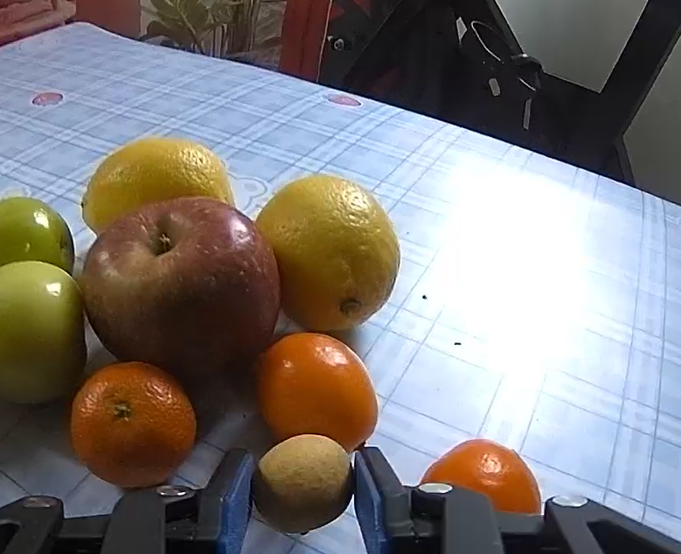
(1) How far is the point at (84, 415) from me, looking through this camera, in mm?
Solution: approximately 164 mm
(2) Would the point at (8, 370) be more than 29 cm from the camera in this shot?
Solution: no
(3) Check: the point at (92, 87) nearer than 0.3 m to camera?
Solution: no
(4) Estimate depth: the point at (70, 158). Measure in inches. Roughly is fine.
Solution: approximately 13 in
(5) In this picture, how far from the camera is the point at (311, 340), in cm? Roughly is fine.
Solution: approximately 19 cm
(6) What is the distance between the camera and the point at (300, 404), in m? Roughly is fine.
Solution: approximately 0.18 m
